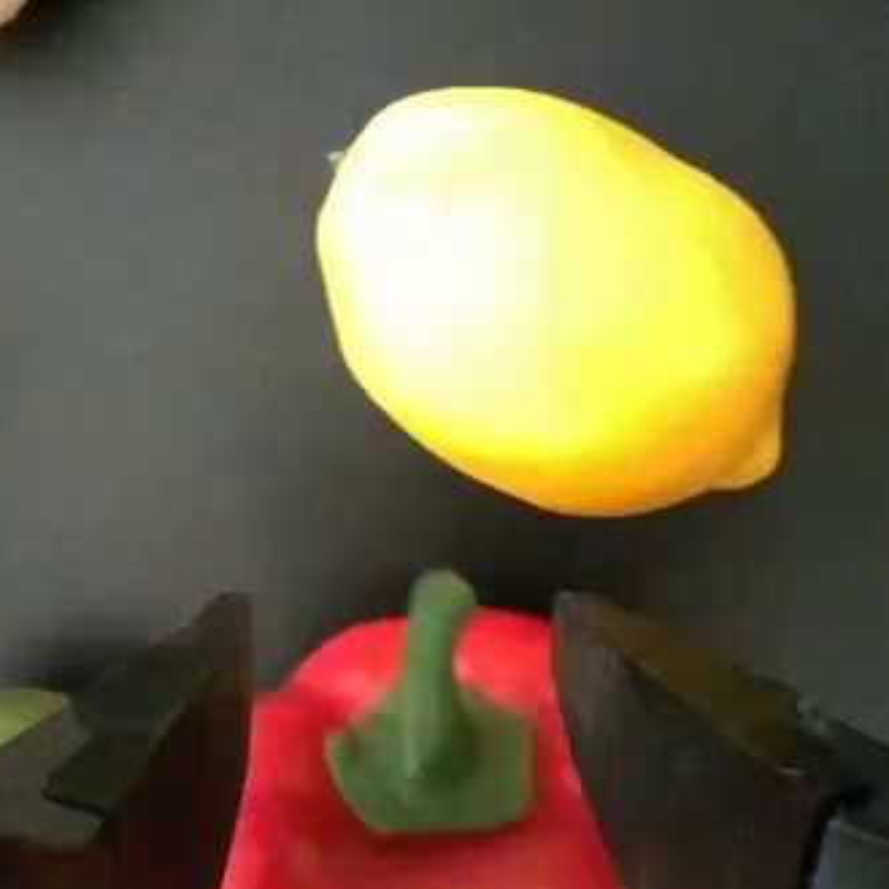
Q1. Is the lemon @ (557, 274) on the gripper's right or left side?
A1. In the photo, the lemon @ (557, 274) is found to the right of the gripper.

